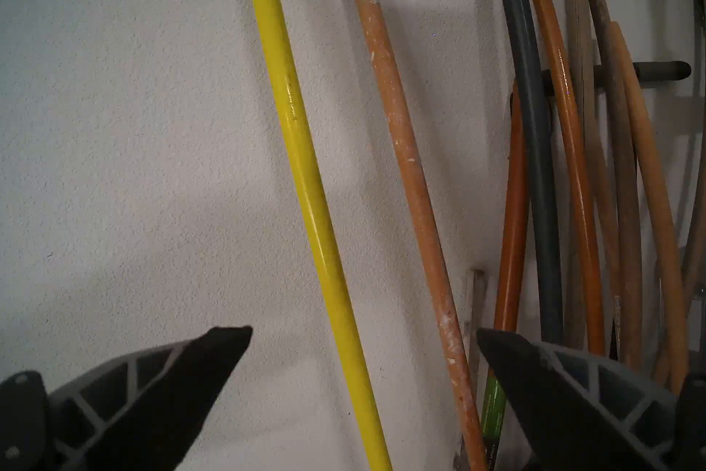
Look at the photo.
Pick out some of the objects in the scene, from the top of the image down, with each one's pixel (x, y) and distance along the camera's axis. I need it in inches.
1. black handle: [650, 72], 19.6 in
2. orange wooden handle: [652, 173], 15.3 in

